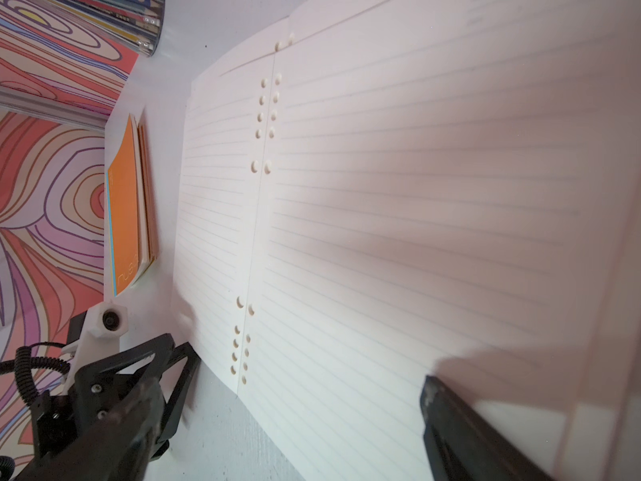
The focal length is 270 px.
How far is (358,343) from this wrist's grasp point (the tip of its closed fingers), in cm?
4.0

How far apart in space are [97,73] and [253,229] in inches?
24.38

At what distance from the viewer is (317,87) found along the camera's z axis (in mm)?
142

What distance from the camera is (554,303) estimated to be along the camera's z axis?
84 millimetres

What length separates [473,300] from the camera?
9.6 cm

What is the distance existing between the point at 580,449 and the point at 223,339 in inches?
7.68

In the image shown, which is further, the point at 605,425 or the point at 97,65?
the point at 97,65

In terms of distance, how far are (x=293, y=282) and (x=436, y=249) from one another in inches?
3.04

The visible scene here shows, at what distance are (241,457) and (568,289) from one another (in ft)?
0.70

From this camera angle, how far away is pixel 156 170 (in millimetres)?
339

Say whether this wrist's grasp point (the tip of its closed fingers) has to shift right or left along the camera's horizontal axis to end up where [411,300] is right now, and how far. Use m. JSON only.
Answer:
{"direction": "right", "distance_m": 0.044}

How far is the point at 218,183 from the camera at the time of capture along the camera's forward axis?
0.21 meters

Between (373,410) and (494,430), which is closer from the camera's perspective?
(494,430)

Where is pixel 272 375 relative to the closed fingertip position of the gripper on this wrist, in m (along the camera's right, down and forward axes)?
(-0.022, 0.027, 0.070)

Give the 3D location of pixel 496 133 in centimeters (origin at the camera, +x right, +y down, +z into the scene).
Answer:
(5.5, -3.2, 9.1)

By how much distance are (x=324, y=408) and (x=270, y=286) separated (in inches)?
2.70

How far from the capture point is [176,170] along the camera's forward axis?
290mm

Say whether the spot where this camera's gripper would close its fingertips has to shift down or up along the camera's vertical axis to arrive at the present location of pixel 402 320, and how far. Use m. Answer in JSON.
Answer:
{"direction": "up", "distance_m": 0.021}

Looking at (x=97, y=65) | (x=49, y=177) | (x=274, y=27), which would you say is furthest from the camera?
(x=49, y=177)

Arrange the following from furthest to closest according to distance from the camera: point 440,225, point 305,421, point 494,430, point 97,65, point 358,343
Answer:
point 97,65 > point 305,421 > point 358,343 > point 440,225 > point 494,430

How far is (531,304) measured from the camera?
0.09 metres

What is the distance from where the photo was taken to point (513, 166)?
0.290 feet

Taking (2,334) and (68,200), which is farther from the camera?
(68,200)

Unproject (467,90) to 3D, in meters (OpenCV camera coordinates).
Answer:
(0.049, -0.047, 0.096)

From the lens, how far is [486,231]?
9.4cm

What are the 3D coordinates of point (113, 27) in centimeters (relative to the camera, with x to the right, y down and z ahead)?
(-26.0, -24.8, 31.3)

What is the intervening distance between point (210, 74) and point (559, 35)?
0.24m
